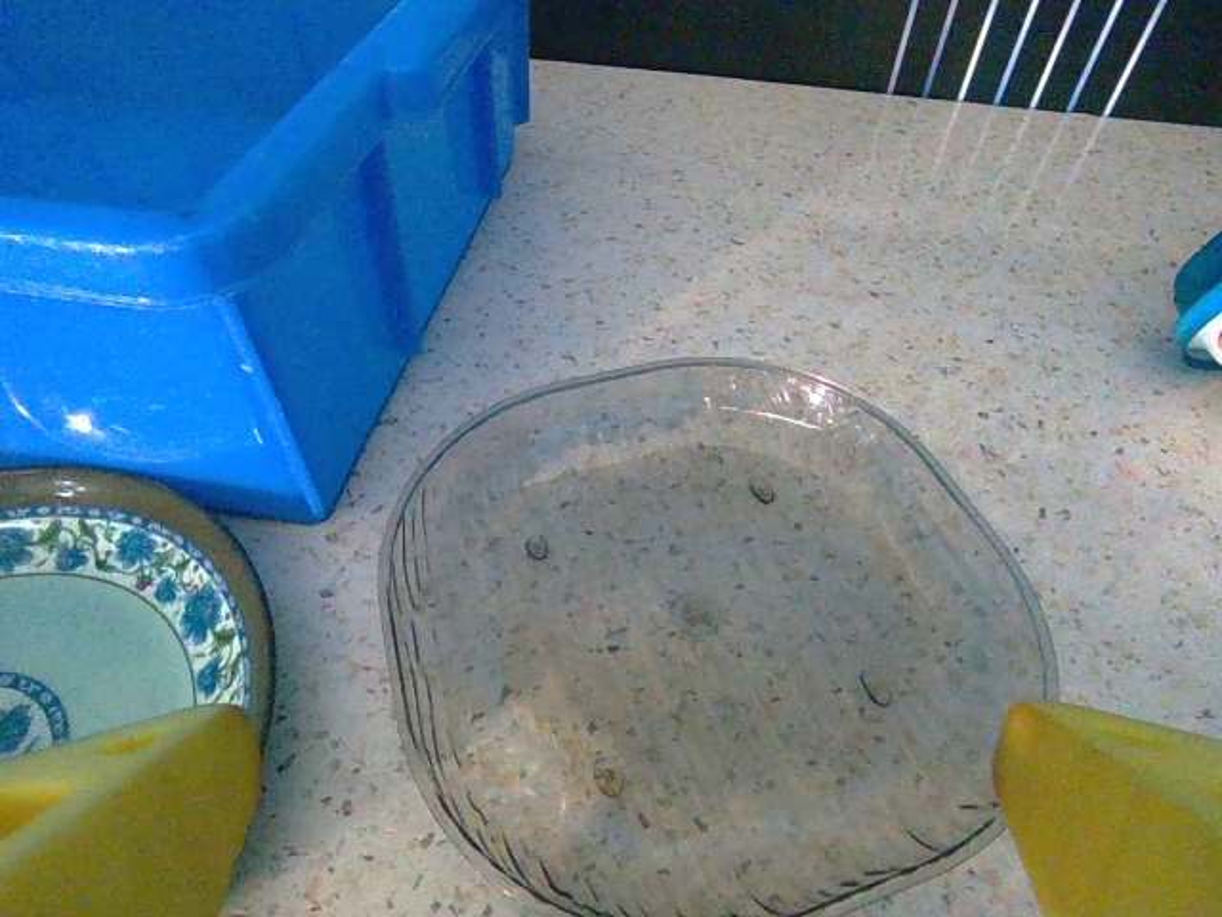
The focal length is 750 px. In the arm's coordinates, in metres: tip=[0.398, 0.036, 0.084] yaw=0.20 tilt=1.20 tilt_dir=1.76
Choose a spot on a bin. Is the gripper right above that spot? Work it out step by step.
Bin: pixel (210, 325)
Going straight down, the gripper lands at: (608, 894)
Gap right in the image ≈ -0.079 m
Gap up in the image ≈ 0.078 m
Image right, in the arm's axes = (cos(yaw), sin(yaw)) = (cos(0.20), sin(0.20)) = (0.980, 0.199)
Image up, in the arm's axes = (-sin(yaw), cos(yaw)) = (-0.199, 0.980)
Move = gap right × image right + gap up × image up = -0.079 × (0.980, 0.199) + 0.078 × (-0.199, 0.980) = (-0.093, 0.061) m
New position = tip + move = (0.398, 0.036) + (-0.093, 0.061) = (0.305, 0.097) m
Distance to move = √((-0.093)² + 0.061²) = 0.111 m
Lined up (within 0.02 m)? 0.111 ≥ 0.02, so no
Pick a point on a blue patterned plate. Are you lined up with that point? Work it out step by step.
Blue patterned plate: pixel (105, 612)
Going straight down, the gripper lands at: (608, 894)
Gap right in the image ≈ -0.124 m
Gap up in the image ≈ 0.059 m
Image right, in the arm's axes = (cos(yaw), sin(yaw)) = (cos(0.20), sin(0.20)) = (0.980, 0.199)
Image up, in the arm's axes = (-sin(yaw), cos(yaw)) = (-0.199, 0.980)
Move = gap right × image right + gap up × image up = -0.124 × (0.980, 0.199) + 0.059 × (-0.199, 0.980) = (-0.133, 0.033) m
New position = tip + move = (0.398, 0.036) + (-0.133, 0.033) = (0.265, 0.069) m
Distance to move = √((-0.133)² + 0.033²) = 0.137 m
Lined up (within 0.02 m)? 0.137 ≥ 0.02, so no
